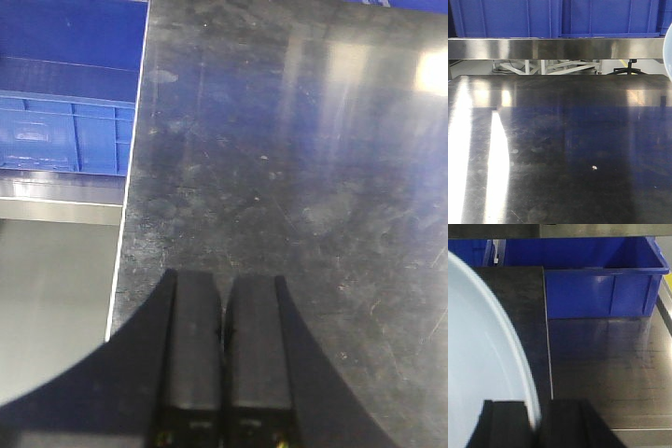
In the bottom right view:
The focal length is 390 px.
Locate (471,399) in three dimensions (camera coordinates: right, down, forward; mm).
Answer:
(-34, 24, 149)

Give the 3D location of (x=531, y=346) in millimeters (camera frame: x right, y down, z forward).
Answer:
(-31, 12, 431)

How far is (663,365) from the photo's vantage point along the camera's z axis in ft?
3.351

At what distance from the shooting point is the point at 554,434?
0.319 feet

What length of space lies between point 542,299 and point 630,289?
65.8cm

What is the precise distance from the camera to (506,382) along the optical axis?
0.453 feet

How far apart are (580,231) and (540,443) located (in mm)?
474

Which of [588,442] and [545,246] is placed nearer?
[588,442]

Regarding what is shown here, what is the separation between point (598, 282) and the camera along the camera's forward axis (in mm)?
1097

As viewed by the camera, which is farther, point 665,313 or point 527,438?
point 665,313

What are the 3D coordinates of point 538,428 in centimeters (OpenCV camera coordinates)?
(-0.6, 2.4, 10.5)

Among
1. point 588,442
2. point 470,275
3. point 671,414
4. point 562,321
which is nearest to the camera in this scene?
point 588,442

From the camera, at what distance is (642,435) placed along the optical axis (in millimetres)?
851

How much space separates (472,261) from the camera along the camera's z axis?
3.412 feet

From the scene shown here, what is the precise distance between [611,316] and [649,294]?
0.125 m

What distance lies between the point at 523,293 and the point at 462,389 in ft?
1.216

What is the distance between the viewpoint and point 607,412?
0.895 metres

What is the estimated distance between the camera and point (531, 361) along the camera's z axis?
0.411m

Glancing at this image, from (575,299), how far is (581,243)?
0.254 m

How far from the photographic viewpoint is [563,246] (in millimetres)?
1284

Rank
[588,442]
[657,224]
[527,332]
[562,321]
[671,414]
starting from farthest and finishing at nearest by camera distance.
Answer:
[562,321], [671,414], [657,224], [527,332], [588,442]

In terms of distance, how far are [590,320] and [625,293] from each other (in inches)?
5.22
